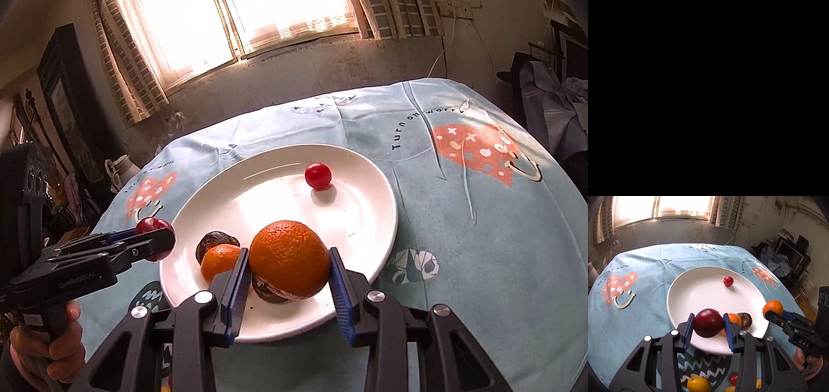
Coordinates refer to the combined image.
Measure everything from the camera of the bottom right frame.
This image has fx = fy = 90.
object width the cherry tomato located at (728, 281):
3 cm
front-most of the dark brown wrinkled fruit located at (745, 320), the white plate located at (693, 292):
the dark brown wrinkled fruit
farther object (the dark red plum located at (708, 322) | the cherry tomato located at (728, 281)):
the cherry tomato
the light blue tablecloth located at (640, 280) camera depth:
21 cm
